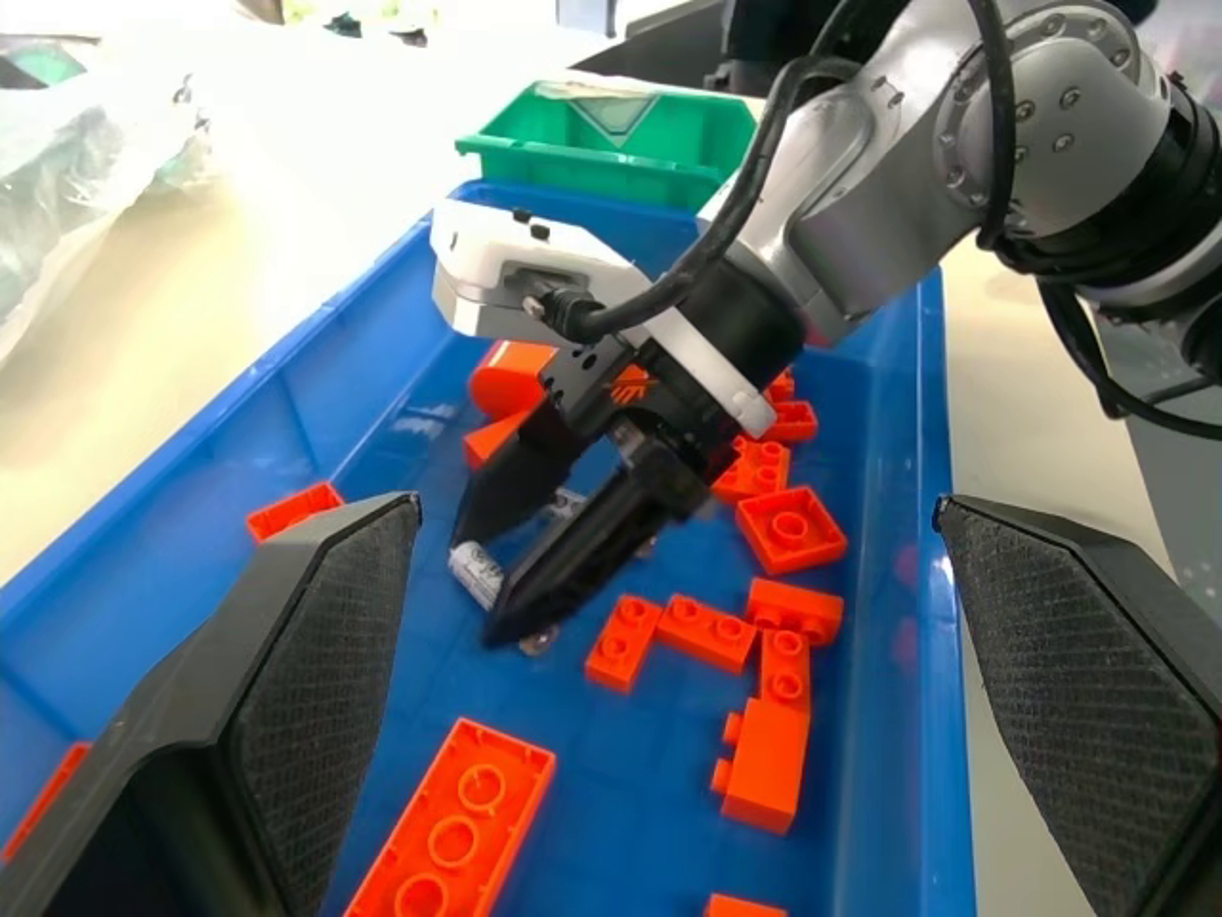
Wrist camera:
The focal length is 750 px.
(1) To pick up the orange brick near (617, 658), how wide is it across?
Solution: approx. 0.015 m
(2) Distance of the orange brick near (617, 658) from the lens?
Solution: approx. 0.228 m
